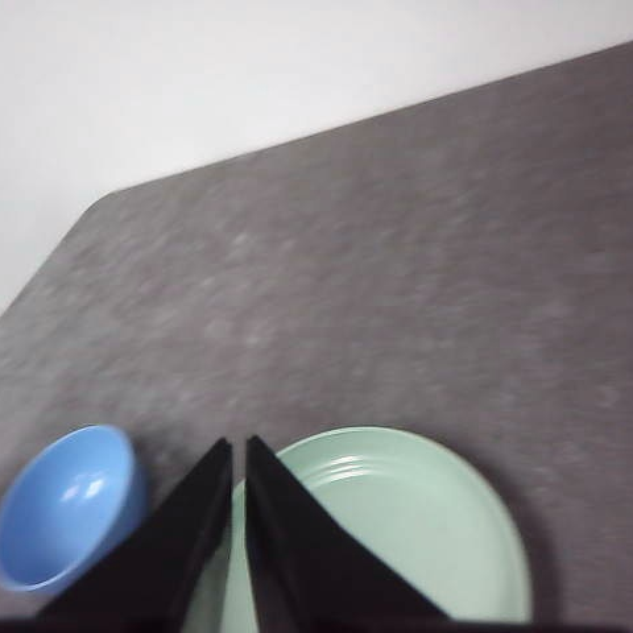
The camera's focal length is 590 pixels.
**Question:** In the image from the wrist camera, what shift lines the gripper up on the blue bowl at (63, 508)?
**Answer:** 150 millimeters left and 274 millimeters down to line up with the blue bowl.

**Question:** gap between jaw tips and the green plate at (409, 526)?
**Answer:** Estimated at 272 millimeters.

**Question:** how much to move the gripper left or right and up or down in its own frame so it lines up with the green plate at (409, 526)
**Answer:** The sideways and vertical offset from the gripper's axis to the green plate at (409, 526) is 103 millimeters right and 174 millimeters down.

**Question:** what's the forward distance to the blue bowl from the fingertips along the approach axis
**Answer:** About 320 millimeters along the axis.

